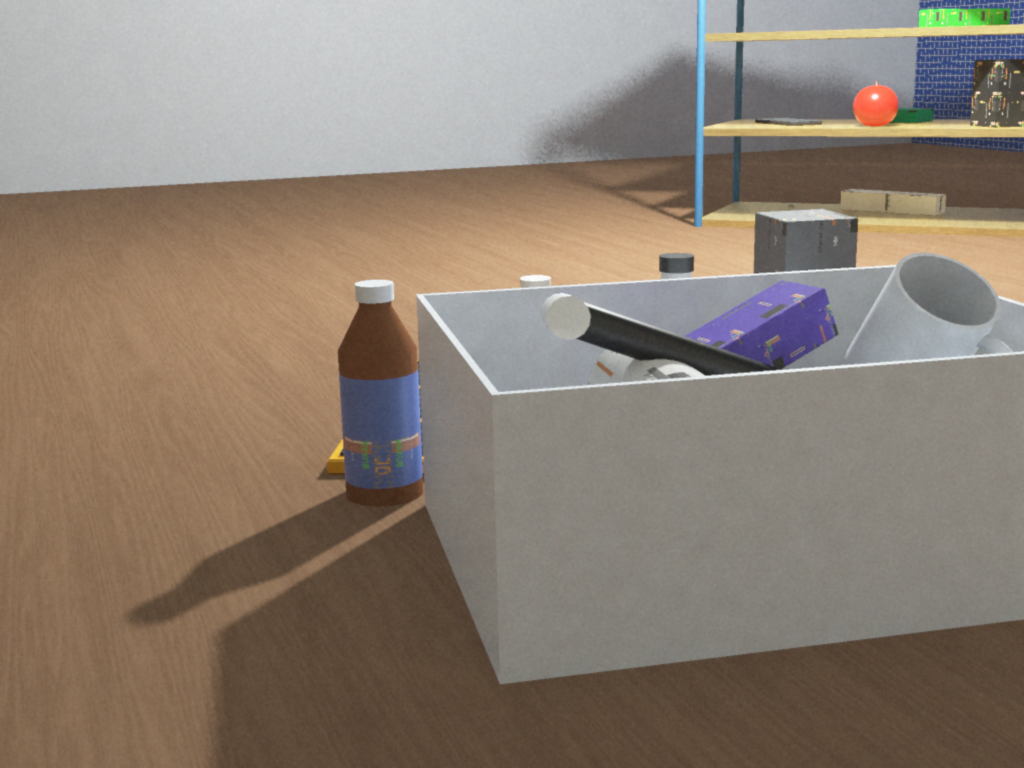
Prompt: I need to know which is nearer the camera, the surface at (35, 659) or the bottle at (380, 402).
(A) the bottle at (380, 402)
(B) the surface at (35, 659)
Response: B

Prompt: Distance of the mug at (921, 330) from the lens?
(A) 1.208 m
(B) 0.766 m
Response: B

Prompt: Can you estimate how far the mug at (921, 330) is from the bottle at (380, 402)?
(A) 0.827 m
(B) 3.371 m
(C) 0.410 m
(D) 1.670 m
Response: C

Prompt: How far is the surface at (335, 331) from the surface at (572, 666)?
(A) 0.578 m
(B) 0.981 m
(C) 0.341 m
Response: B

